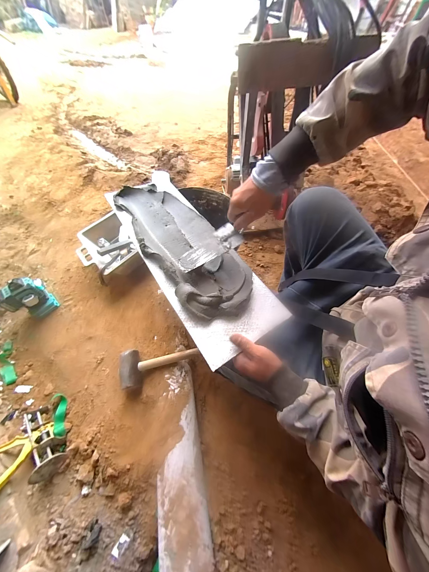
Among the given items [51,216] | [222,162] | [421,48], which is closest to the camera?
[421,48]

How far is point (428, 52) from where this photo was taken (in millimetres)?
222

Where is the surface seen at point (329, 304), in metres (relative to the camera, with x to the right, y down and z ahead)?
(0.259, 0.039, 0.457)

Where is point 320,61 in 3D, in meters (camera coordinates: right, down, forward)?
(0.352, -0.758, 0.653)

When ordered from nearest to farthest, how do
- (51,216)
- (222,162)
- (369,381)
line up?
(369,381) → (51,216) → (222,162)

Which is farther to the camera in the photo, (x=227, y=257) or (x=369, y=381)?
(x=227, y=257)

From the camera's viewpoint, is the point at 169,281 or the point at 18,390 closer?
the point at 169,281

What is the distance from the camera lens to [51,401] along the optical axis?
669mm

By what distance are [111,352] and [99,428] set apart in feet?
0.749

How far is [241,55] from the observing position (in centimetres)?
59.4

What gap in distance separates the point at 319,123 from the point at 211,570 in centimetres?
88.8

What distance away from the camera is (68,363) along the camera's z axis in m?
0.716

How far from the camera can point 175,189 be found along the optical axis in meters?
1.450

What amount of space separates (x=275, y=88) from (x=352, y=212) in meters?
0.586

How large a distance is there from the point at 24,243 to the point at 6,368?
77.1 centimetres

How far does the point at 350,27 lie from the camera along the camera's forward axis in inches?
23.63

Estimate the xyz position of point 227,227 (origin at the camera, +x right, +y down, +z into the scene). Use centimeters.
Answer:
(3.0, -14.1, 46.3)

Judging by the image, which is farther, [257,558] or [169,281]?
[257,558]

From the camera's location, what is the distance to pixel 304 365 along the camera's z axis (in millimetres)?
440

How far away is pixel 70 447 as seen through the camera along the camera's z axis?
0.578 meters

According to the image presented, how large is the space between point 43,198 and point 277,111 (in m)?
1.669

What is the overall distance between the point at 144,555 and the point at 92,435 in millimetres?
304

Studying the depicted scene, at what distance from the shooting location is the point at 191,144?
78.74 inches
